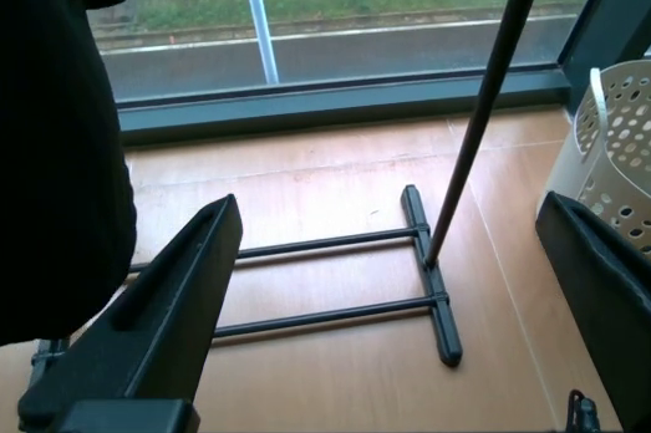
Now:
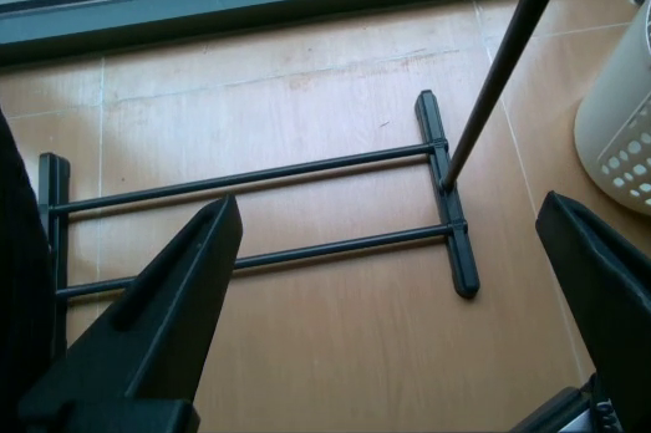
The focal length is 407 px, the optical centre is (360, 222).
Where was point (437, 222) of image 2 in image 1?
[422, 295]
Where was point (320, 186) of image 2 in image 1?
[317, 262]
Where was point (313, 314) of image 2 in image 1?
[306, 379]
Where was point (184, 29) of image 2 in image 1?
[207, 132]
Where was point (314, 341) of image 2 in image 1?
[306, 406]
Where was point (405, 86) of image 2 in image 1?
[392, 182]
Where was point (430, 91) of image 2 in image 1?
[413, 185]
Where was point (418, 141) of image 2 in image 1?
[404, 226]
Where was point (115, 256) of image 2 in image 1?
hidden
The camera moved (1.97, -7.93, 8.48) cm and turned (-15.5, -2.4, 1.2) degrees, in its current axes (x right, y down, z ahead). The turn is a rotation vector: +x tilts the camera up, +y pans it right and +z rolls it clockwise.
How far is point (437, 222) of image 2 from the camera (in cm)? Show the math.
In image 1: (422, 295)
Lens distortion: small
Without the rotation = (422, 295) rotated by (15.5, 2.4, -1.2) degrees = (439, 183)
Parallax in y = 183 - 222 = -39 px
Pixels from centre = 183 - 222 = -39 px
Depth = (focal length × move down - pixels from centre × move ahead) / parallax = (407 × (-7.93) - (-39) × 8.48) / (-39) = (-3227.51 - (-330.72)) / (-39) = -2896.79 / (-39) = 74.3 cm
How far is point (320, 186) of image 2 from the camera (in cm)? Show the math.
In image 1: (317, 262)
Lens distortion: small
Without the rotation = (317, 262) rotated by (15.5, 2.4, -1.2) degrees = (334, 152)
Parallax in y = 152 - 186 = -34 px
Pixels from centre = 152 - 222 = -70 px
Depth = (focal length × move down - pixels from centre × move ahead) / parallax = (407 × (-7.93) - (-70) × 8.48) / (-34) = (-3227.51 - (-593.6)) / (-34) = -2633.91 / (-34) = 77.5 cm
